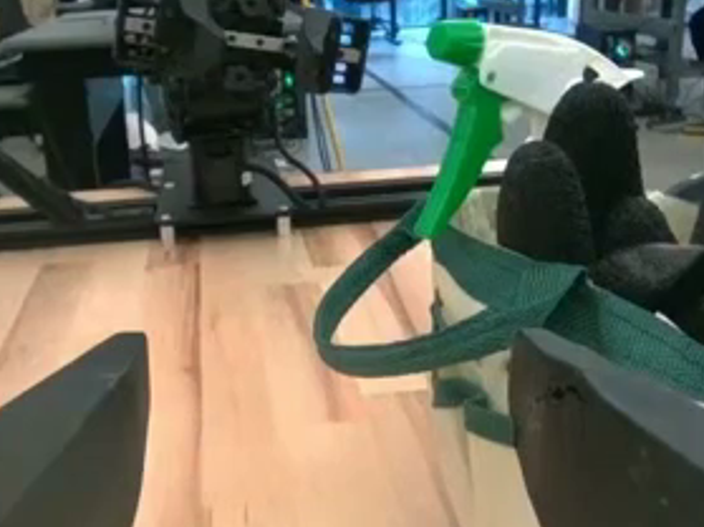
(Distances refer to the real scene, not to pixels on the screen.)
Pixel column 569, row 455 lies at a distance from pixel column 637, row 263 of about seven inches.
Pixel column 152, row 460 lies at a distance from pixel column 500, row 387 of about nine inches.
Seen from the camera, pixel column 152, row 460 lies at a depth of seventeen inches.
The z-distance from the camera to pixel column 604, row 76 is eleven inches.
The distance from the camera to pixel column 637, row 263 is ten inches.
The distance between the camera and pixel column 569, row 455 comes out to four inches.
